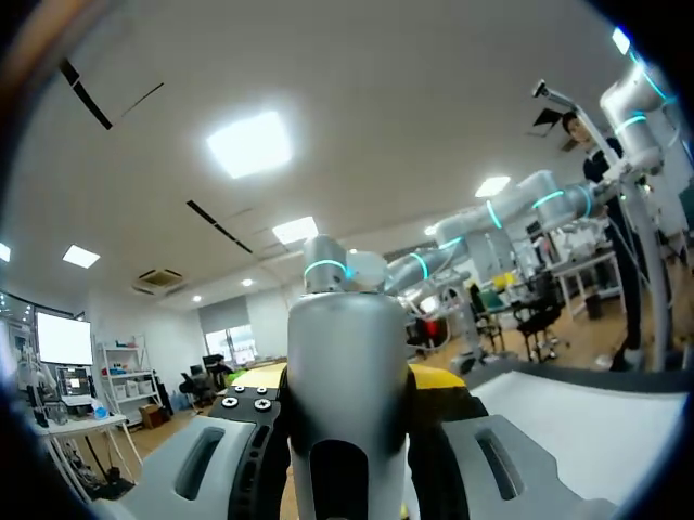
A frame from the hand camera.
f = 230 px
Q1. Find the real distance, not the image one, between the point at (x=231, y=271) and the point at (x=312, y=207). Use a full sentence.
A1. The point at (x=312, y=207) lies at a distance from the point at (x=231, y=271) of about 2.16 m.

Q2. Which is nearest the camera out of the point at (x=516, y=343) and the point at (x=399, y=109)? Use a full sentence.
A2. Between the point at (x=516, y=343) and the point at (x=399, y=109), the one more in the foreground is the point at (x=399, y=109).

Q3. distance camera the point at (x=193, y=345)
Tell me briefly.
A3. The point at (x=193, y=345) sits 4.38 m from the camera.

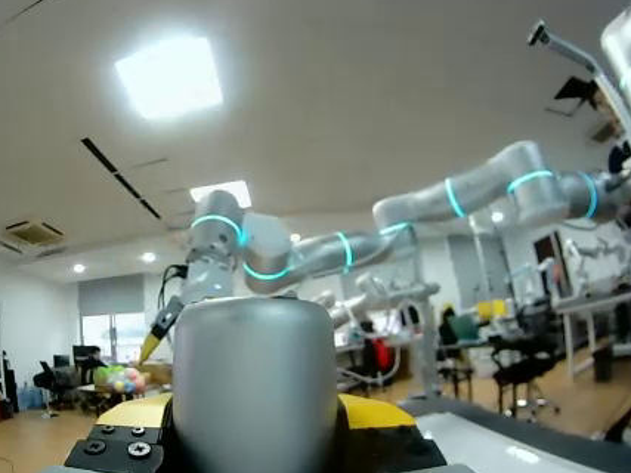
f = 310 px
Q4. Find the real distance, not the image one, between the point at (x=284, y=272) and the point at (x=27, y=293). Use a full sentence.
A4. The point at (x=27, y=293) lies at a distance from the point at (x=284, y=272) of about 5.39 m.

Q5. Which is nearest the camera out of the point at (x=216, y=342) and the point at (x=488, y=287)? Use a full sentence.
A5. Between the point at (x=216, y=342) and the point at (x=488, y=287), the one more in the foreground is the point at (x=216, y=342).

Q6. distance camera the point at (x=284, y=272)
Tell me briefly.
A6. The point at (x=284, y=272) sits 0.66 m from the camera.

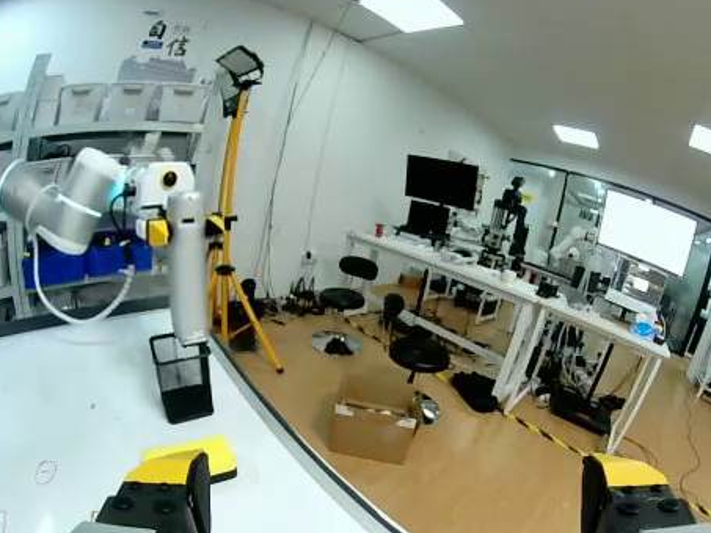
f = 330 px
Q7. Find the real distance, not the image one, between the point at (x=663, y=245) and the point at (x=526, y=163). Use a full sentence.
A7. The point at (x=526, y=163) lies at a distance from the point at (x=663, y=245) of about 4.39 m.

Q8. Which is nearest the camera out of the point at (x=663, y=245) and the point at (x=631, y=108)? Use a full sentence.
A8. Between the point at (x=663, y=245) and the point at (x=631, y=108), the one more in the foreground is the point at (x=663, y=245).

Q9. distance camera the point at (x=261, y=145)
Tell me briefly.
A9. The point at (x=261, y=145) sits 2.49 m from the camera.

